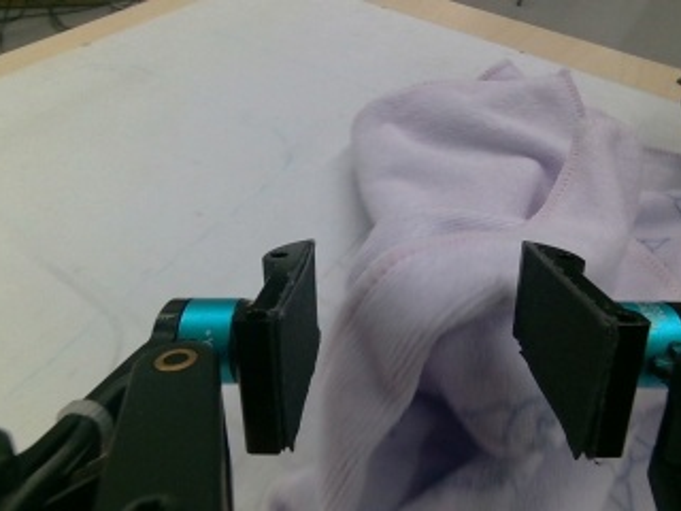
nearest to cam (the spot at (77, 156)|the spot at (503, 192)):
spot at (503, 192)
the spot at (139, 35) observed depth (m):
0.352
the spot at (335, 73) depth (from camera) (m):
0.319
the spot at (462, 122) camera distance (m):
0.218
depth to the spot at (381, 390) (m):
0.111
